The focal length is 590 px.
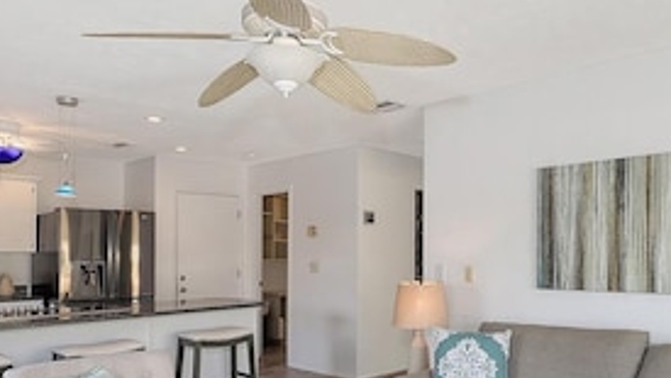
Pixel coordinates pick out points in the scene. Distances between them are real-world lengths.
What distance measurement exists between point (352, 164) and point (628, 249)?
3.34 m

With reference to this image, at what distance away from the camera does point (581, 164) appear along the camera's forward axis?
3.35 metres

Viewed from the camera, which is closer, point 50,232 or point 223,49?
point 223,49

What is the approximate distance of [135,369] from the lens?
2.82 m

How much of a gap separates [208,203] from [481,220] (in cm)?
419

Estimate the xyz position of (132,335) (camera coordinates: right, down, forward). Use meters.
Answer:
(-1.36, 1.07, 4.49)

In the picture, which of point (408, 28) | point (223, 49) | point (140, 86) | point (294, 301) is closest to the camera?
point (408, 28)

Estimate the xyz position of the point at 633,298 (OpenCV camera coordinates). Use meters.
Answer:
(1.69, 0.62, 3.02)

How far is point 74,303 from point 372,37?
5487mm

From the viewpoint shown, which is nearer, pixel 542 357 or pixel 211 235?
pixel 542 357

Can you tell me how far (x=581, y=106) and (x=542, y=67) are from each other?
1.09 feet

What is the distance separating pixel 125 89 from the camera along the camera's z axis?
440cm

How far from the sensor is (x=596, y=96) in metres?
3.35

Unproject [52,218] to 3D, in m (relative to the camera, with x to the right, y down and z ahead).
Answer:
(-2.76, 0.37, 6.89)

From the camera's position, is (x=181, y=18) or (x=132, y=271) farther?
(x=132, y=271)

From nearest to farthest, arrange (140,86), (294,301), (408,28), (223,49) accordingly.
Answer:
1. (408,28)
2. (223,49)
3. (140,86)
4. (294,301)

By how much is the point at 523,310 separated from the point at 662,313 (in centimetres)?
94

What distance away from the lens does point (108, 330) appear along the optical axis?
4.39 meters

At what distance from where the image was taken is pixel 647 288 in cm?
293

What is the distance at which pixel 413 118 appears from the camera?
4.89 m

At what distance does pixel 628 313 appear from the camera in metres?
3.03

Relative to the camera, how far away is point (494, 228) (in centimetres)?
388

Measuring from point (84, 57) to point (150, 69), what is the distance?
329 millimetres
